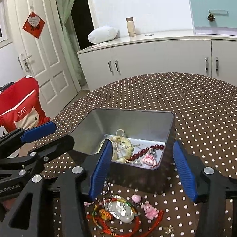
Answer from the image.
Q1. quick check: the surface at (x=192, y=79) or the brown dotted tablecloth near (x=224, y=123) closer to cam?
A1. the brown dotted tablecloth near (x=224, y=123)

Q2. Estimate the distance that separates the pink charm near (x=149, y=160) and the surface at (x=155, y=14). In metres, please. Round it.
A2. ~1.38 m

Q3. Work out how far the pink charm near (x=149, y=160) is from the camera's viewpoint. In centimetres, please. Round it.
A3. ~21 cm

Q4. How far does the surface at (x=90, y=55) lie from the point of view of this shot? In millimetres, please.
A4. ~1183 mm

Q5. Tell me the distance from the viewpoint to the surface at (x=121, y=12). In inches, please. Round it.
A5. ~48 in

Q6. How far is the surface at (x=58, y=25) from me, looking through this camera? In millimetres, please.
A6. ~1778 mm

